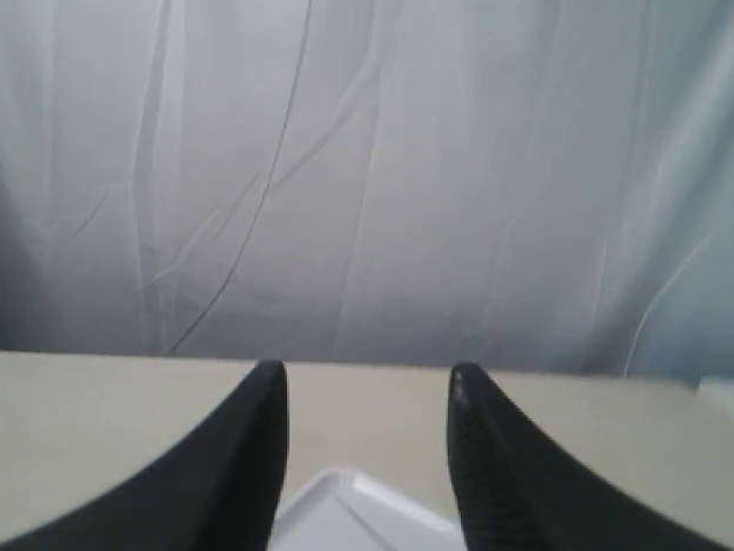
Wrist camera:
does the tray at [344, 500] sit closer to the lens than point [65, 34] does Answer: Yes
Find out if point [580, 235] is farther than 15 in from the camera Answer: Yes
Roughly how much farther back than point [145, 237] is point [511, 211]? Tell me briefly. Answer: Roughly 6.0 in.
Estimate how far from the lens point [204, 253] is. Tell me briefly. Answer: The camera is 28.5 in from point [204, 253].
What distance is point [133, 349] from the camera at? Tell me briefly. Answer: Its depth is about 28.9 in.
